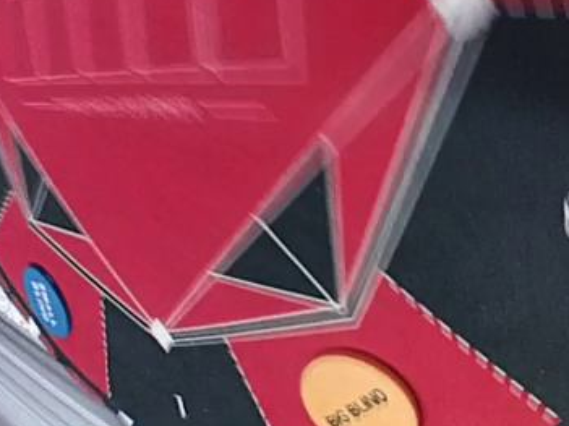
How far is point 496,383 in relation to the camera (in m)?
0.160

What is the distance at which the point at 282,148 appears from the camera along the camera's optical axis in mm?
174

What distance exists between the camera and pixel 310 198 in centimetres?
17.5

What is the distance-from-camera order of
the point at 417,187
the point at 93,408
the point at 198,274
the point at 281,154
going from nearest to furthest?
the point at 417,187 → the point at 281,154 → the point at 198,274 → the point at 93,408

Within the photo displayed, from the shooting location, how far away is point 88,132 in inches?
9.17

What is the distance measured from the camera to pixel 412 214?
15.6 cm

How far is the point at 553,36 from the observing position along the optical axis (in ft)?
0.377

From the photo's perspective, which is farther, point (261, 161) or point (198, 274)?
point (198, 274)

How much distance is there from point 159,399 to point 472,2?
252mm

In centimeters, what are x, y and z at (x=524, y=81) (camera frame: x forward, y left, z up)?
(12.3, -5.8, 3.2)

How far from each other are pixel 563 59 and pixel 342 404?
0.476 ft

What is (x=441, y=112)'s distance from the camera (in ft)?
0.456

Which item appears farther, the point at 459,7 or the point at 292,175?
the point at 292,175

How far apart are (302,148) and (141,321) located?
14.2 cm

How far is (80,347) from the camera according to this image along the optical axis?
12.67 inches

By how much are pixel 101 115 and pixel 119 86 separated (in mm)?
20

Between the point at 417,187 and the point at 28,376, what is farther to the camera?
the point at 28,376

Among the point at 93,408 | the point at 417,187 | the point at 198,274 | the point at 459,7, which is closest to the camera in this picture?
the point at 459,7

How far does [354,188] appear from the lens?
0.164m

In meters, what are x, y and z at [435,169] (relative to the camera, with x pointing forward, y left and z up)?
(0.146, -0.041, 0.012)

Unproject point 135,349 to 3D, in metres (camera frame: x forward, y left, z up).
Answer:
(0.279, 0.079, -0.071)

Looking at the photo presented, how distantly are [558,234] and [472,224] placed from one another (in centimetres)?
2.4

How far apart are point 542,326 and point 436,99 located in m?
0.072
